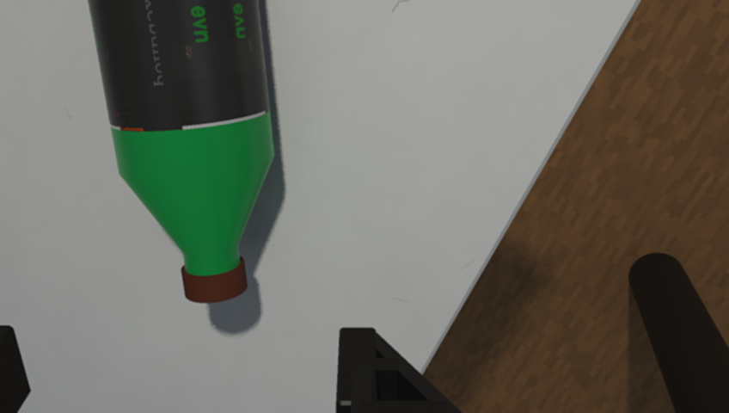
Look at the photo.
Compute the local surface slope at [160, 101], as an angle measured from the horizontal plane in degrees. 7
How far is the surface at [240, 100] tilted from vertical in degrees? 26
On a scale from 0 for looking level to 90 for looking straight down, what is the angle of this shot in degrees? 68
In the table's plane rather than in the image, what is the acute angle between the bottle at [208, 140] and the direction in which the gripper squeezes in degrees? 86
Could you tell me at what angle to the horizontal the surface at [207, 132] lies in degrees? 36
